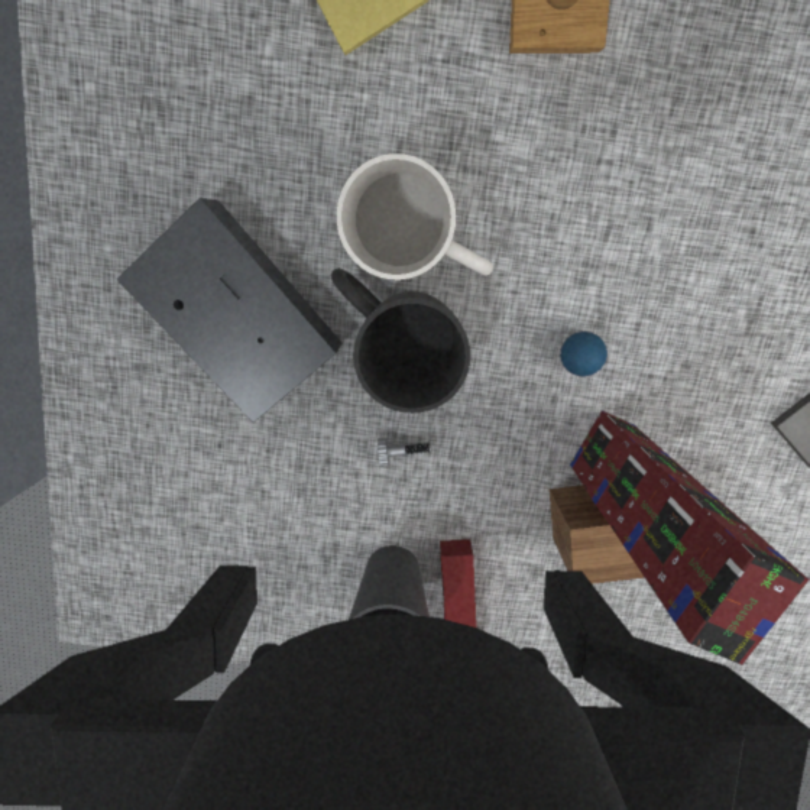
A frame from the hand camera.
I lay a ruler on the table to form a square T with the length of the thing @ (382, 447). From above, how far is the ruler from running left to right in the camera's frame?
80 deg
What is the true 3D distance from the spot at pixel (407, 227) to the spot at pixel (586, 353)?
0.165 metres
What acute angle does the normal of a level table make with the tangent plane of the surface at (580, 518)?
0 deg
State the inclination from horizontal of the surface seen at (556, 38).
1 deg
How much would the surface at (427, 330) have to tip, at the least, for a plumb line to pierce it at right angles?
0 deg
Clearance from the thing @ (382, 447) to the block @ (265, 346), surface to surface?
0.079 metres
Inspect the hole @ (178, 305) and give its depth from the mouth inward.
0.010 metres
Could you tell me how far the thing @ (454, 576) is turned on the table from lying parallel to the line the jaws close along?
85 deg
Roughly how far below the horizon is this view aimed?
72 deg
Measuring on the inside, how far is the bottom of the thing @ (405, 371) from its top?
0.073 metres
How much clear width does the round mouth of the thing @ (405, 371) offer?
0.073 metres
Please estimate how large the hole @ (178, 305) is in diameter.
0.008 metres
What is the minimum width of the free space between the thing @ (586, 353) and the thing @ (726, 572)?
0.040 metres
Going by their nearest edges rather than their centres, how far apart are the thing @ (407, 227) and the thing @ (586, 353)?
0.088 metres
